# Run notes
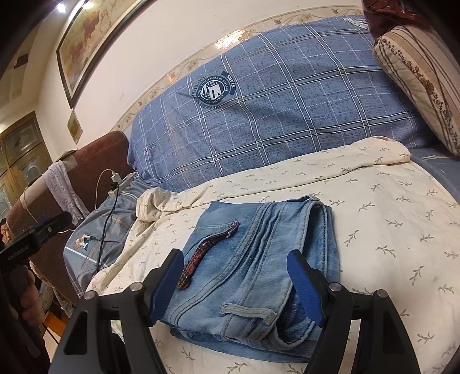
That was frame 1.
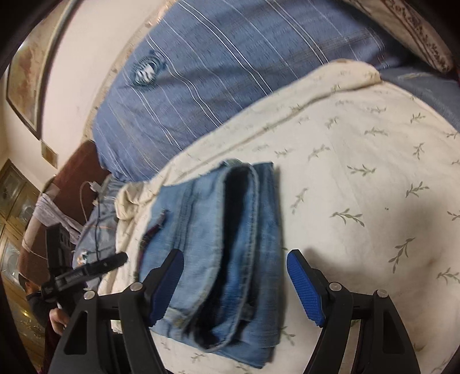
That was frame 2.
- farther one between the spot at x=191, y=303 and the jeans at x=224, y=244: The jeans at x=224, y=244
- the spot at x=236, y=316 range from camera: 0.112 meters
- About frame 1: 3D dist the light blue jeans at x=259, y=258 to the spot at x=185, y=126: 0.549 meters
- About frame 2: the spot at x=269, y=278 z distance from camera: 0.129 meters
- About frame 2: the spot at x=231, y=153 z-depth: 0.315 meters
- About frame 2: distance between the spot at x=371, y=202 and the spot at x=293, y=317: 0.108 meters
